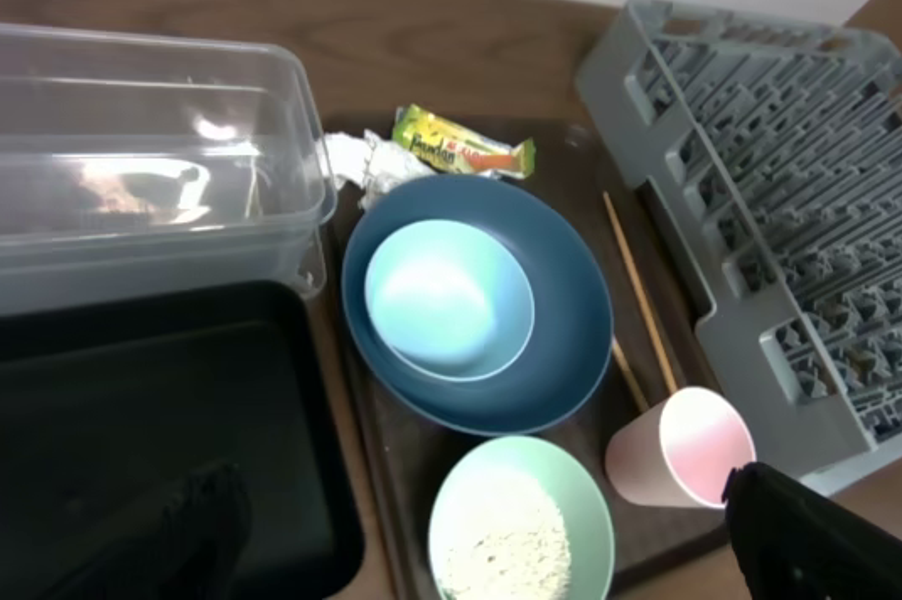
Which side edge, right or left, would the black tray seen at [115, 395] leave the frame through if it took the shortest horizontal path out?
left
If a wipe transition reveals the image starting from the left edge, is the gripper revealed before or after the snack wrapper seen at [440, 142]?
after
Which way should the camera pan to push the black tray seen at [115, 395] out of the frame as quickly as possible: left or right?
right
